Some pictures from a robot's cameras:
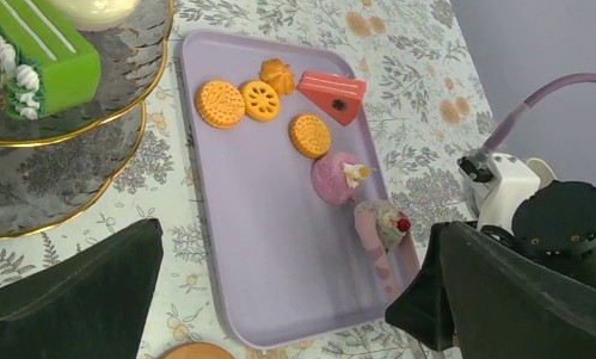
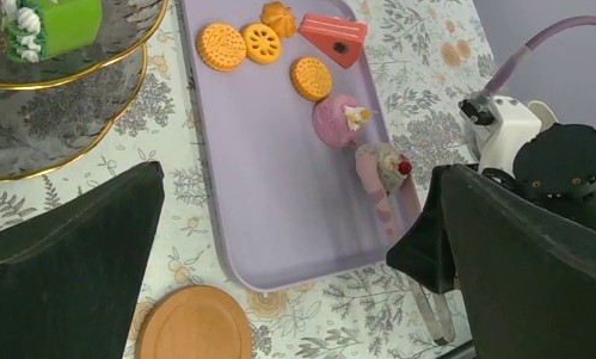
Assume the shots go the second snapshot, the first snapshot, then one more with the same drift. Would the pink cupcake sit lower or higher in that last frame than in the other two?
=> Lower
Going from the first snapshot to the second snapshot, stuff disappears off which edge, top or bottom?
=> Top
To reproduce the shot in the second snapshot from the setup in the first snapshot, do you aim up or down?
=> Down
